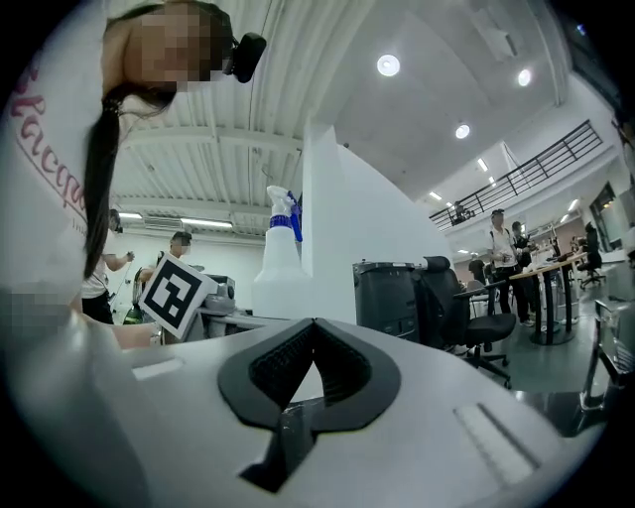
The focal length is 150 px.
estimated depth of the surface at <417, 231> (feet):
7.8
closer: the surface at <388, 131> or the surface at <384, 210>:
surface at <384, 210>
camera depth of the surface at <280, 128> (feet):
4.5
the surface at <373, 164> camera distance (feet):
16.2
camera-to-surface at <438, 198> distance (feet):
19.9
